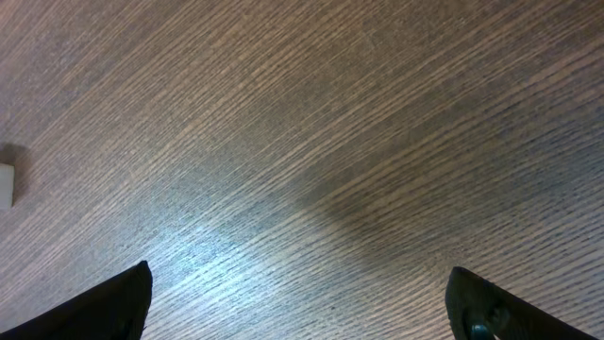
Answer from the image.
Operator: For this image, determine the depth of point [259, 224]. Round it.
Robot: About 6 in
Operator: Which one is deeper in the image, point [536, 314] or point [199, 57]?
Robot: Point [199, 57]
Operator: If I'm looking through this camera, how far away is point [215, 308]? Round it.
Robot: About 6 in
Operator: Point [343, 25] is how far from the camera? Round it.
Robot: About 5 in
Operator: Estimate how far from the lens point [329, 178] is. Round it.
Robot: About 6 in
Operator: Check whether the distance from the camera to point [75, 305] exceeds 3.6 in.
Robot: No
